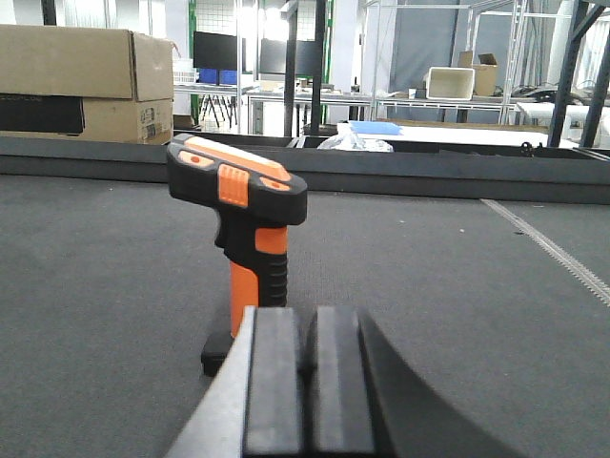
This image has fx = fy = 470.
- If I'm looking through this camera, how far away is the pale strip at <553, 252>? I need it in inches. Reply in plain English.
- The depth of the pale strip at <553, 252> is 26.6 in.
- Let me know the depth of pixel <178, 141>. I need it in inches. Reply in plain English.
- The camera's distance to pixel <178, 141> comes out to 13.4 in.
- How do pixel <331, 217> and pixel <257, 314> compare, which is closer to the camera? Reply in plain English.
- Comparing how far pixel <331, 217> and pixel <257, 314> are from the camera, the nearer is pixel <257, 314>.
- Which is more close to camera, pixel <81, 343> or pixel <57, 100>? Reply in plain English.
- Between pixel <81, 343> and pixel <57, 100>, the one more in the foreground is pixel <81, 343>.
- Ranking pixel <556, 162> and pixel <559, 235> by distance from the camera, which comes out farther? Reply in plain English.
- Checking pixel <556, 162> against pixel <559, 235>, the farther from the camera turns out to be pixel <556, 162>.
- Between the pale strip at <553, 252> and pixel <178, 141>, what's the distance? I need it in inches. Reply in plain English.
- The actual distance between the pale strip at <553, 252> and pixel <178, 141> is close to 22.1 in.
